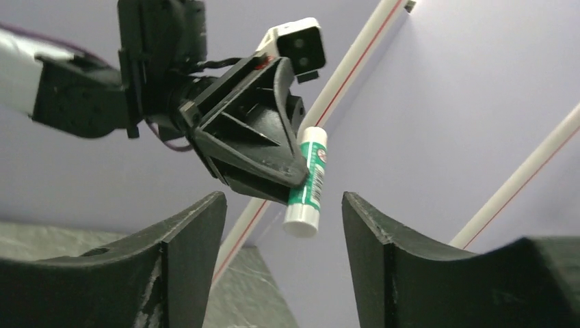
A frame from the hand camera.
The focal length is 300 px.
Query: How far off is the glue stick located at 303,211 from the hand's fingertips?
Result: 0.022 meters.
